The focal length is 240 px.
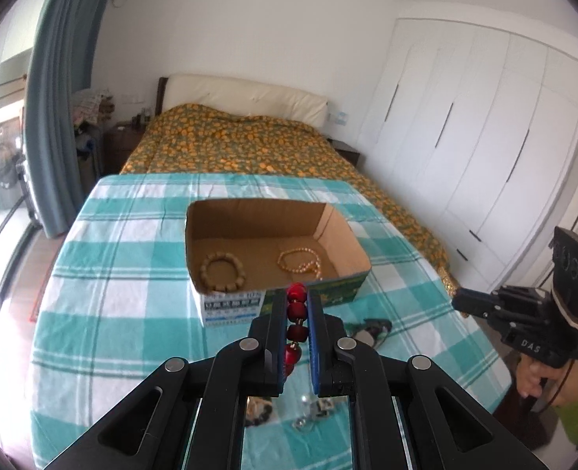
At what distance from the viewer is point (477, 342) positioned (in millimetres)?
382

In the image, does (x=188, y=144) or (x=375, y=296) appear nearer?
(x=375, y=296)

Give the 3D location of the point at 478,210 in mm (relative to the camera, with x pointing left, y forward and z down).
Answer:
(-1523, 1507, -197)

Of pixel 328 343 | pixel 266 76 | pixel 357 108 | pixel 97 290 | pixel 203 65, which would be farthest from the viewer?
pixel 357 108

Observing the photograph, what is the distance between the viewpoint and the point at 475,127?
4.649 feet

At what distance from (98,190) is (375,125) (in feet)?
9.166

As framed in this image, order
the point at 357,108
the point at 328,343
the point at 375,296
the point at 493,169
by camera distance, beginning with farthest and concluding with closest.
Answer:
the point at 357,108, the point at 493,169, the point at 375,296, the point at 328,343

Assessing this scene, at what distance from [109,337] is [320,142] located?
7.477ft

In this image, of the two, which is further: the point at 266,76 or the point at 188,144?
the point at 266,76

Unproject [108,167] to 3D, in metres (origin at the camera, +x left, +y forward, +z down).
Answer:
(1.750, 1.807, -0.643)

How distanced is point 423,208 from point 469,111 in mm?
1032

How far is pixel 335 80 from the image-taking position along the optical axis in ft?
7.373

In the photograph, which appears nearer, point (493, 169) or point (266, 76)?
point (493, 169)

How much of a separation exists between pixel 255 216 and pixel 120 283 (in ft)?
0.925

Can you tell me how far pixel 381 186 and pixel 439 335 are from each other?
2.381 m

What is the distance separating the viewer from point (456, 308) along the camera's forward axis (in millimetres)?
183

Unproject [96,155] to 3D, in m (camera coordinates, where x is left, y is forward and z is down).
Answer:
(1.707, 1.561, -0.703)

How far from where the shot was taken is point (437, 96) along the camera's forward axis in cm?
169.8

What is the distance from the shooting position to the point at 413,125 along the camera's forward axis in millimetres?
2030

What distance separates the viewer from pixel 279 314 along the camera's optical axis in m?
0.096

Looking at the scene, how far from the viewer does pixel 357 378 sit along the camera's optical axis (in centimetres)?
6.1

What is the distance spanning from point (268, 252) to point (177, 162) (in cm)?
119.6

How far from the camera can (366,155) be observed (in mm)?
2724
